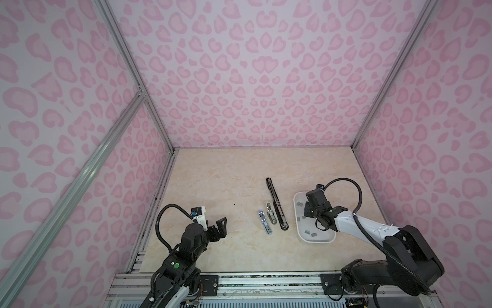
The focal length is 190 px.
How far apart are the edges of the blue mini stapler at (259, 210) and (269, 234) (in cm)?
11.7
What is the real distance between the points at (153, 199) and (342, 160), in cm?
113.0
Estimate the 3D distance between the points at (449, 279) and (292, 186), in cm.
67.1
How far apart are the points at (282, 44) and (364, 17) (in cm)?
32.7
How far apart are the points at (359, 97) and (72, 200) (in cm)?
126.3
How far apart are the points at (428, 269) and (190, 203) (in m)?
0.911
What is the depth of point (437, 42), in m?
0.707
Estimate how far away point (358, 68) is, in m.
0.899
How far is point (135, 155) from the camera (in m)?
0.930
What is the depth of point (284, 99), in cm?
101.9
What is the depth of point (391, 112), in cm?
95.1
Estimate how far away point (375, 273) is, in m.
0.544
